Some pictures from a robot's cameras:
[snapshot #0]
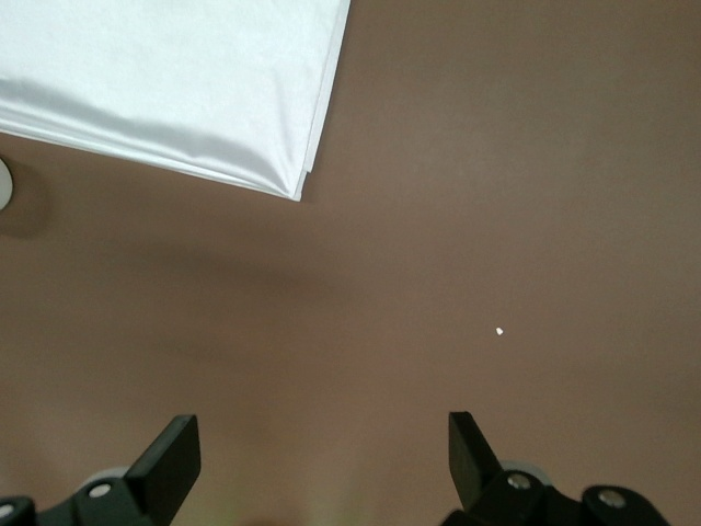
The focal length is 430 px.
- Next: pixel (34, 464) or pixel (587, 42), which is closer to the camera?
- pixel (587, 42)
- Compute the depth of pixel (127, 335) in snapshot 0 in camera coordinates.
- approx. 57.5 cm
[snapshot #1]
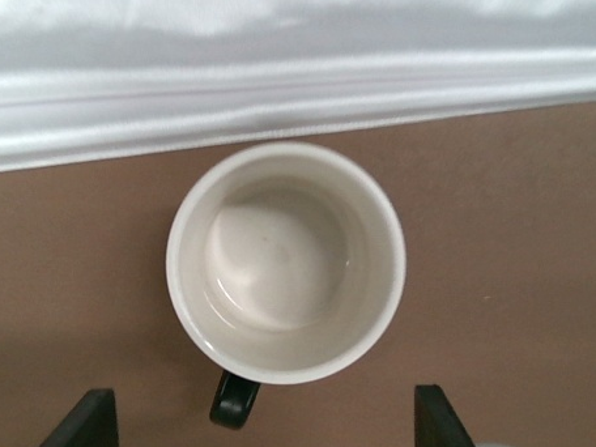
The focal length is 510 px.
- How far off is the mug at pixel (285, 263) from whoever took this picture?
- approx. 28.3 cm
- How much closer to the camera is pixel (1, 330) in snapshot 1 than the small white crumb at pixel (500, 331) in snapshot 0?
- 29.6 cm
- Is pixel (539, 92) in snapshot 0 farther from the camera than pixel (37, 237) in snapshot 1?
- yes
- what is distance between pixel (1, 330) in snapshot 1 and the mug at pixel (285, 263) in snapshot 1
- approx. 15.9 cm
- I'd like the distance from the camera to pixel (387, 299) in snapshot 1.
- approx. 23.0 cm
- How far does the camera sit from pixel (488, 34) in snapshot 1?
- approx. 28.9 cm
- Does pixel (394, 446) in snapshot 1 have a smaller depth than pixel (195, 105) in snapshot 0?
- yes
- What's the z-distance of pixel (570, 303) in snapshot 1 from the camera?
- approx. 29.6 cm
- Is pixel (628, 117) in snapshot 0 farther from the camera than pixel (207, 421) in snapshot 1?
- yes
